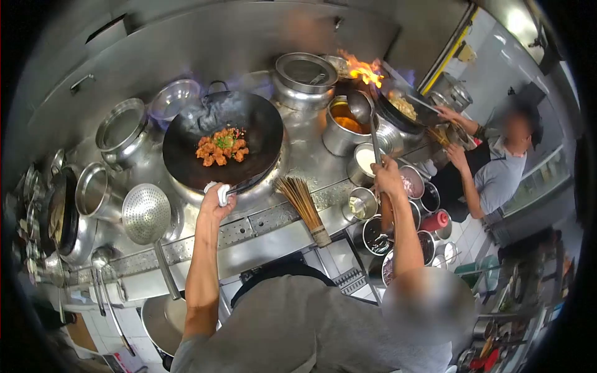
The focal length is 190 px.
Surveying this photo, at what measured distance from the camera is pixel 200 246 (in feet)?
1.303

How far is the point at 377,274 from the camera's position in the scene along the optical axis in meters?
0.654

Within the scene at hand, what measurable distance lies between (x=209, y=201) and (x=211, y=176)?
0.322 m

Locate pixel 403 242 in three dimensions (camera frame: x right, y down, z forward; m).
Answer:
(0.256, 0.150, 0.389)

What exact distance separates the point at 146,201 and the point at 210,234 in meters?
0.410

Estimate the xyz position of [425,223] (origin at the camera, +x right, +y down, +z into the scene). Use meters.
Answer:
(0.610, 0.206, 0.734)

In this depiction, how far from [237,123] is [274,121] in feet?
0.591

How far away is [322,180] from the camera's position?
32.18 inches

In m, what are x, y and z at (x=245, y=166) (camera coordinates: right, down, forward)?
(-0.179, -0.048, 0.666)

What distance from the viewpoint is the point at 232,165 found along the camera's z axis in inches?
27.00

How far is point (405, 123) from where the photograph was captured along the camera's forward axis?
0.917 m

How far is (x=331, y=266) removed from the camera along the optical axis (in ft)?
4.228

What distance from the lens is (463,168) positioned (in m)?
0.614

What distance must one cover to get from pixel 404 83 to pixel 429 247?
3.564ft

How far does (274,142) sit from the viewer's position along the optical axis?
24.72 inches

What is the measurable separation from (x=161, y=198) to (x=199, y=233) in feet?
1.082

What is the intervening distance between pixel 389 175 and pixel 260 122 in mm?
468

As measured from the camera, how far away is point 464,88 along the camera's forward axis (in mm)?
953
